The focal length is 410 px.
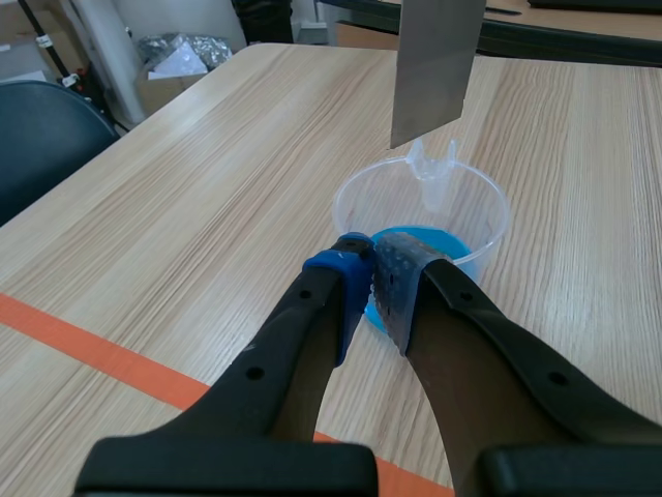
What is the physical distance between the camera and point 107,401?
25.3cm

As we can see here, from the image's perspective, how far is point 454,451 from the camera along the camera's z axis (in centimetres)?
8.6

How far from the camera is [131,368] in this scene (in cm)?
26.8

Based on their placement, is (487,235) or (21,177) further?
(21,177)

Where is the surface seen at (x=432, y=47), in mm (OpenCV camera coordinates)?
(38, -80, 155)

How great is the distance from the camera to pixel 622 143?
38.7cm

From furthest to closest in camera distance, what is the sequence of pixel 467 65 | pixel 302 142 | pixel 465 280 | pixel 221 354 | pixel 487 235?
pixel 302 142, pixel 221 354, pixel 487 235, pixel 467 65, pixel 465 280

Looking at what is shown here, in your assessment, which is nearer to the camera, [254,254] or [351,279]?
[351,279]

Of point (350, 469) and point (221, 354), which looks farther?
point (221, 354)

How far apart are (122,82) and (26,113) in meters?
1.83

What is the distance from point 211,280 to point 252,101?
0.30 meters

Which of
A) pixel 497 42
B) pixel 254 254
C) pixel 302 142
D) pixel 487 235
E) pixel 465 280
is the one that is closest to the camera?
pixel 465 280

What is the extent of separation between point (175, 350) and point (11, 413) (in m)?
0.10

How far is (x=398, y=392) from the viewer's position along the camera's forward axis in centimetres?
24.0

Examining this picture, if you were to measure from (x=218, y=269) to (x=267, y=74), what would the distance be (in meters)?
0.37

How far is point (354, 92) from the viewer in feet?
1.68

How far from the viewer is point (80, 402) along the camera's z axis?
10.02 inches

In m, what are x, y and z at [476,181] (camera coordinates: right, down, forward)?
(0.082, -0.043, 0.234)

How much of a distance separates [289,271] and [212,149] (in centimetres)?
21.4

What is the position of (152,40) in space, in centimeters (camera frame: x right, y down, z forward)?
(-92.6, -109.3, 204.7)

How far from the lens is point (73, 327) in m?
0.29

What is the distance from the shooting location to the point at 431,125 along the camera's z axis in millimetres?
188

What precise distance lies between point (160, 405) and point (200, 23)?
2365mm
